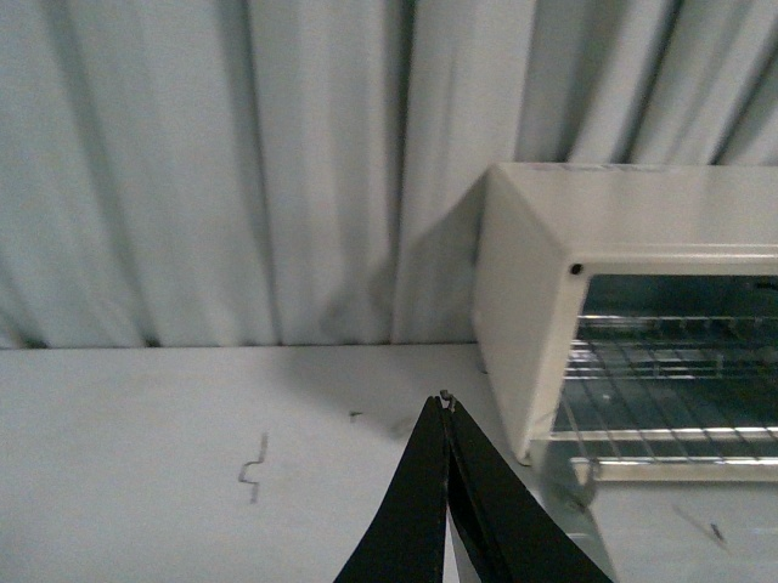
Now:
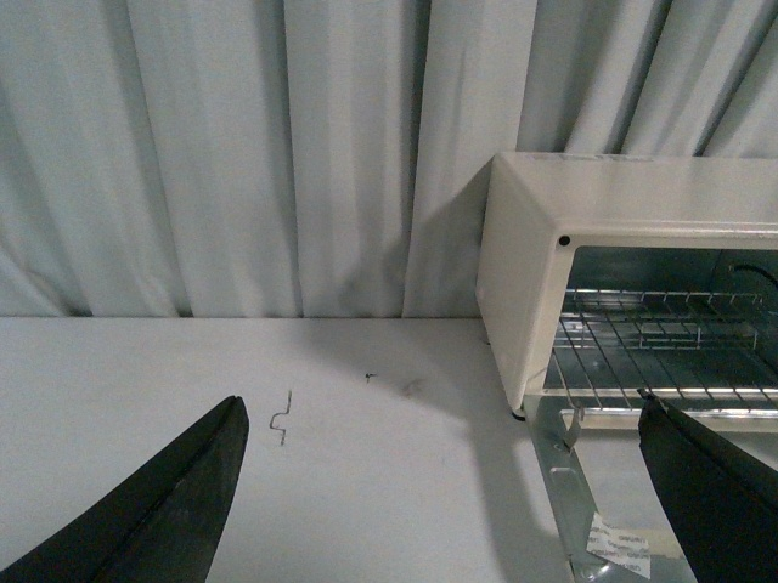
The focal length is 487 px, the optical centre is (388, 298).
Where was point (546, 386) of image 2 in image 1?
[554, 429]
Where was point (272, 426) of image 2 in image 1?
[243, 479]
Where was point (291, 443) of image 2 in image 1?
[263, 500]
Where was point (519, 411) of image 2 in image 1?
[525, 459]
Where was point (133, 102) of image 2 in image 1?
[80, 110]
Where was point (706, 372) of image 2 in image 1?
[731, 405]
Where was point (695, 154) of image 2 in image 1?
[711, 163]
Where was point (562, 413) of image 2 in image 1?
[573, 462]
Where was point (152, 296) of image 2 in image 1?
[114, 325]
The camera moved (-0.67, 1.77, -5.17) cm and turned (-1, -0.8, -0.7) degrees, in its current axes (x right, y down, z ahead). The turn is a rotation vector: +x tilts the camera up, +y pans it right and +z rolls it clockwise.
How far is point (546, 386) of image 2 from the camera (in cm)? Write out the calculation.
Same point in image 1: (554, 429)
Lens distortion: small
Without the rotation = (554, 429) rotated by (1, 0.8, 0.7) degrees = (559, 423)
Shift in y = 423 - 386 = 37 px
Pixels from centre = 423 - 298 = 125 px
Depth = (focal length · move down - pixels from centre · move ahead) / shift = (487 · 1.77 - 125 · (-5.17)) / 37 = (861.99 - (-646.25)) / 37 = 1508.24 / 37 = 40.8 cm
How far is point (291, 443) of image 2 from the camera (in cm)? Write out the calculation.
Same point in image 1: (263, 500)
Lens distortion: small
Without the rotation = (263, 500) rotated by (1, 0.8, 0.7) degrees = (269, 488)
Shift in y = 488 - 443 = 45 px
Pixels from centre = 488 - 298 = 190 px
Depth = (focal length · move down - pixels from centre · move ahead) / shift = (487 · 1.77 - 190 · (-5.17)) / 45 = (861.99 - (-982.3)) / 45 = 1844.29 / 45 = 41.0 cm
